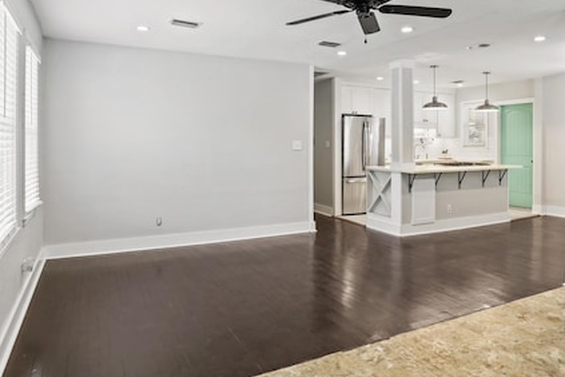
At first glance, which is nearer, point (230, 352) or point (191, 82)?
point (230, 352)

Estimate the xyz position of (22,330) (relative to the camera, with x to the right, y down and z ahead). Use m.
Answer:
(-1.80, 0.98, 3.25)

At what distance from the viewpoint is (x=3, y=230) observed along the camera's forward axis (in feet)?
9.64

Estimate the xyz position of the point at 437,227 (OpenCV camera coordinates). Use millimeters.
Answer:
(2378, 596, 6497)

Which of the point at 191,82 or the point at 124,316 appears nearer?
the point at 124,316

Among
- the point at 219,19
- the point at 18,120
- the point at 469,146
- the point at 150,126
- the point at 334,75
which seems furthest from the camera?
the point at 469,146

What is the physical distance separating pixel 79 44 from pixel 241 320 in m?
3.89

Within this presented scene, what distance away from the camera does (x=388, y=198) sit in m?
6.63

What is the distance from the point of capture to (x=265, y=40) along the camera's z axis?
5109mm

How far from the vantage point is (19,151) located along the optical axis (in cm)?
351

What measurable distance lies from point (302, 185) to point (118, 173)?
2590 mm

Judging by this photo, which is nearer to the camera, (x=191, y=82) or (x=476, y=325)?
(x=476, y=325)

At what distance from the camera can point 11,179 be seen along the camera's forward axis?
10.7ft

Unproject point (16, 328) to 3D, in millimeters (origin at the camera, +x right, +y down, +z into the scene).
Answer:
(-1816, 953, 3211)

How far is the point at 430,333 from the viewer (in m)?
2.97

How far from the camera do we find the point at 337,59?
6186 millimetres

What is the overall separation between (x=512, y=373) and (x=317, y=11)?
332 cm

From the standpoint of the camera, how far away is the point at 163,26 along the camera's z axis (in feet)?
14.9

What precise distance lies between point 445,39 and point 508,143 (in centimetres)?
459

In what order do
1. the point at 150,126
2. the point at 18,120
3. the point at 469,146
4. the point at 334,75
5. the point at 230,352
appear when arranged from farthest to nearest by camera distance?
1. the point at 469,146
2. the point at 334,75
3. the point at 150,126
4. the point at 18,120
5. the point at 230,352

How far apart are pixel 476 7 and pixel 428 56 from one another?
2.13 m

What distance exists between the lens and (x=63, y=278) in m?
4.52

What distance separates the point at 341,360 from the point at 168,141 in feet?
13.0
